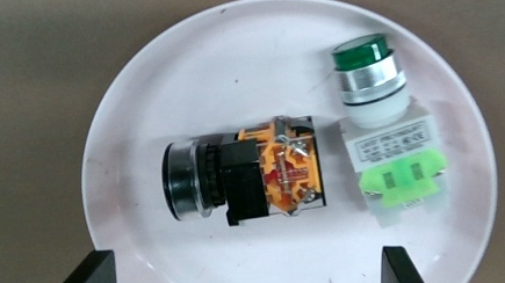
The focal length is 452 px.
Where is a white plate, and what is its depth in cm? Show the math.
Location: (195, 59)
Edges: (81, 179), (497, 179)
Span in pixels = 497 − 81 = 416 px
Actual span ≈ 18.4 cm
Distance = focal length × actual span / span in pixels = 452 × 18.4 / 416 = 20.0 cm
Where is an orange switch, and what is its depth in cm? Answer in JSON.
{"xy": [253, 176], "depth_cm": 18.7}
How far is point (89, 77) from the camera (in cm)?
21.0
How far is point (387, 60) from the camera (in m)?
0.177
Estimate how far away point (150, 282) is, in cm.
22.6
